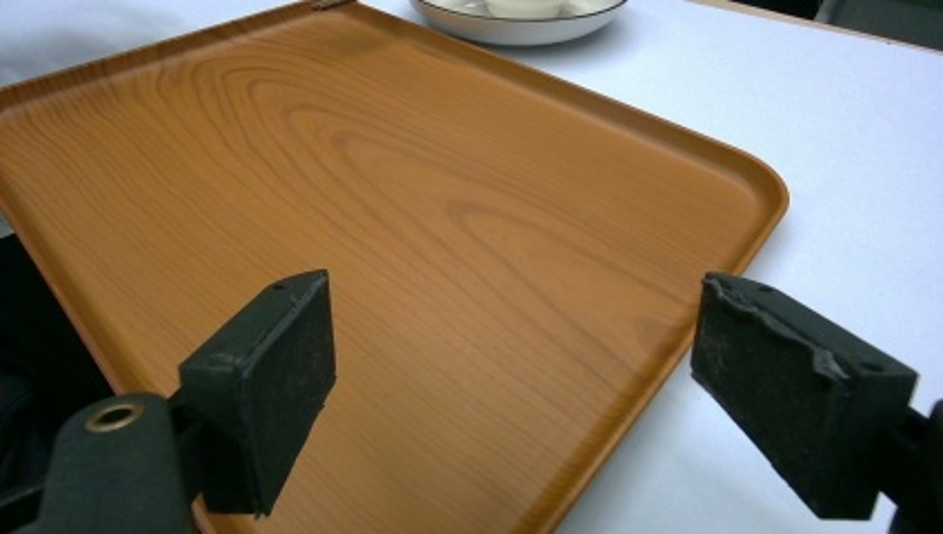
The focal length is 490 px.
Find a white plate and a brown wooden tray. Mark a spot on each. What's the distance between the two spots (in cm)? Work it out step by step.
White plate: at (512, 27), depth ≈ 32.9 cm
Brown wooden tray: at (388, 167), depth ≈ 24.8 cm
Gap across the image ≈ 13.3 cm
Depth gap = 32.9 - 24.8 = 8.1 cm
Total distance = √(gap across the image² + depth gap²) = √(13.3² + 8.1²) = 15.6 cm
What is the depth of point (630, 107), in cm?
27.1
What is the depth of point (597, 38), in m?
0.374
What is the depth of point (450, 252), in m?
0.205
